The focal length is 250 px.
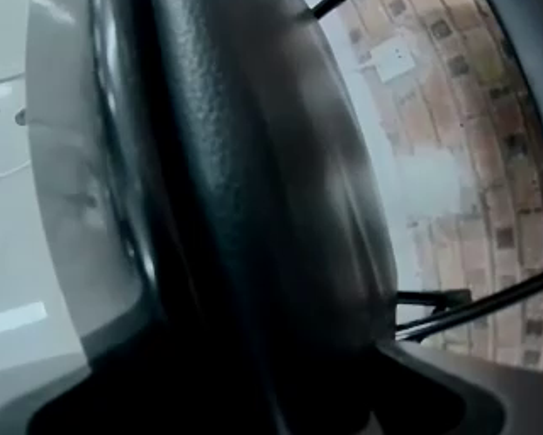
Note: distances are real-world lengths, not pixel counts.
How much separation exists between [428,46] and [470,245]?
420mm

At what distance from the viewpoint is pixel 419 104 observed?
1.601 feet

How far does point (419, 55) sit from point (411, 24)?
7.4 centimetres

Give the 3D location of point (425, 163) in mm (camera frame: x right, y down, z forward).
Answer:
(330, -115, 510)

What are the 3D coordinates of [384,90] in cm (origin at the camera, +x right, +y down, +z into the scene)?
(26.0, -28.8, 53.6)

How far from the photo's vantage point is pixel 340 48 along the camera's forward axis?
58.0 cm

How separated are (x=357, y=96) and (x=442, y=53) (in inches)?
8.46

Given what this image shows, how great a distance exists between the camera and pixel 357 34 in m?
0.541

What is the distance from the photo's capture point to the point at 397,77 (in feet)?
1.659

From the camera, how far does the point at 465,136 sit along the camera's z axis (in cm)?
43.8

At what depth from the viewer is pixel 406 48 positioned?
47.3cm

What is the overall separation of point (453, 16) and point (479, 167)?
309mm

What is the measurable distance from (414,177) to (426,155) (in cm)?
5.4

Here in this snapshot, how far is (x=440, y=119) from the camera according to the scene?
0.466m

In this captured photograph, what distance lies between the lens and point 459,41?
0.394 metres

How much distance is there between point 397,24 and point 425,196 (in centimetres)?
38.6

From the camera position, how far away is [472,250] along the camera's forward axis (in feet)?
1.533

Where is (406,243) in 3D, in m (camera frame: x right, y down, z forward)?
(0.319, 0.061, 0.575)

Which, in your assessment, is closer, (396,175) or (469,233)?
(469,233)
